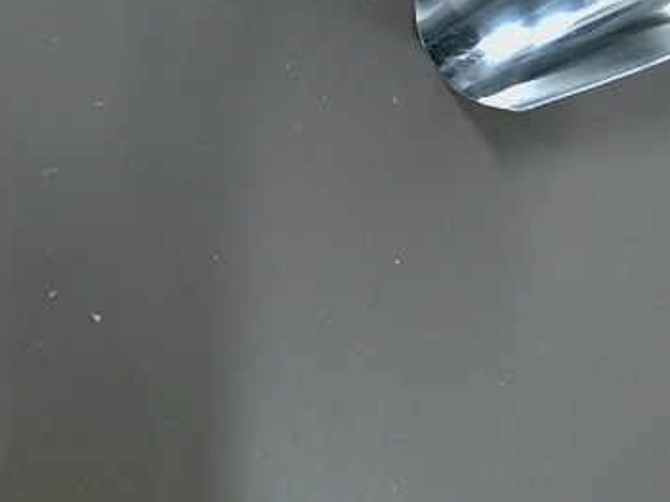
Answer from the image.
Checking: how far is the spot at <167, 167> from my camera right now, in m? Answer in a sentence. In camera coordinates, the spot at <167, 167> has a depth of 0.340 m.
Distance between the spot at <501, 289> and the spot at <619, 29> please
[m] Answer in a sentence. The actual distance between the spot at <501, 289> and the spot at <619, 29> is close to 0.106 m.
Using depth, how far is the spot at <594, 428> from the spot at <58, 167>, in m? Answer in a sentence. The distance separating the spot at <594, 428> and the spot at <58, 167> is roughly 0.230 m.
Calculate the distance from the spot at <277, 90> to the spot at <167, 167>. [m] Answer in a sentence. The distance separating the spot at <277, 90> and the spot at <167, 167> is roughly 0.052 m.
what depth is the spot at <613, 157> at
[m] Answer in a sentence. The camera is separated from the spot at <613, 157> by 0.345 m.
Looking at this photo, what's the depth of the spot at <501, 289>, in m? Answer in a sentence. The camera is separated from the spot at <501, 289> by 0.347 m.
